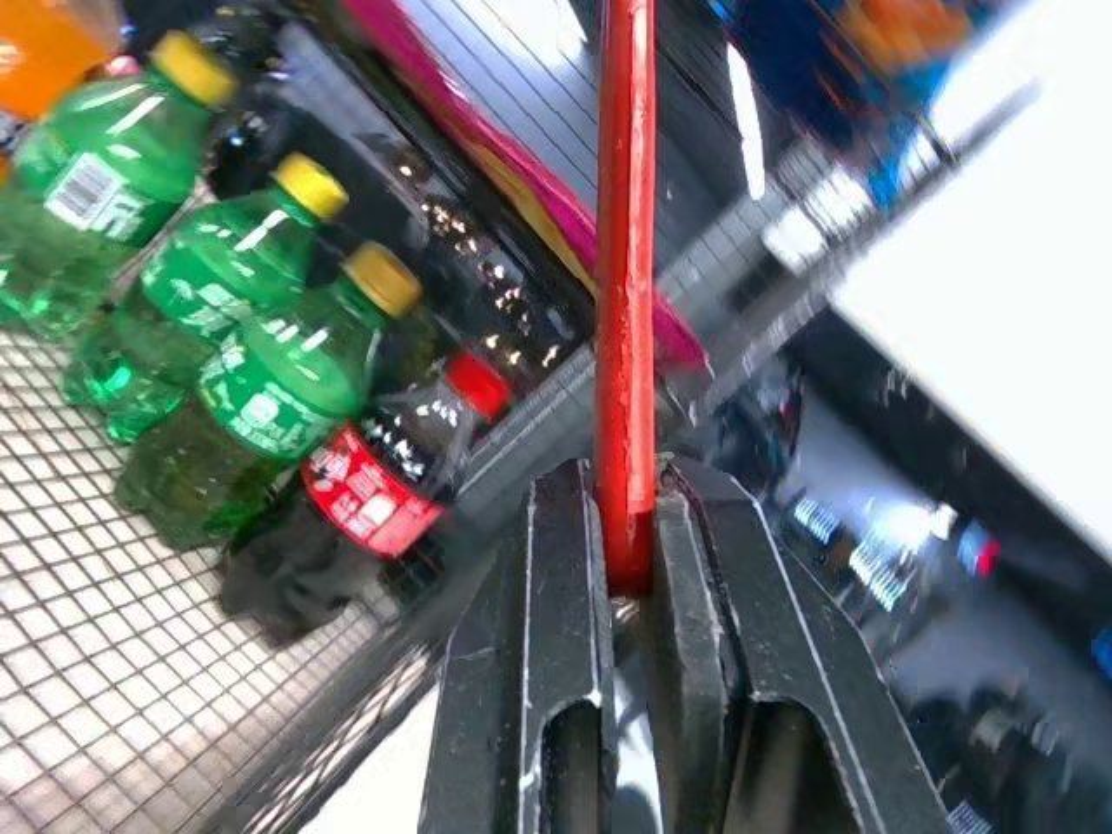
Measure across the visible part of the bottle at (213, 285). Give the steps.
True span ≈ 15.8 cm
Edges: (94, 405), (327, 173)
Span in the image = √((327 - 94)² + (405 - 173)²) = 329 px
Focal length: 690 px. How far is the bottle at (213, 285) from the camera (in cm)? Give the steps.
Depth = focal length · true span / span in the image = 690 · 15.8 / 329 = 33.1 cm
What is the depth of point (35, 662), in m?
0.218
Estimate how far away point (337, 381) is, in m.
0.297
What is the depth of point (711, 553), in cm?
7.2
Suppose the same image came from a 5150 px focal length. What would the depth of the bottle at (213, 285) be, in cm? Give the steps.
Depth = focal length · true span / span in the image = 5150 · 15.8 / 329 = 247.3 cm
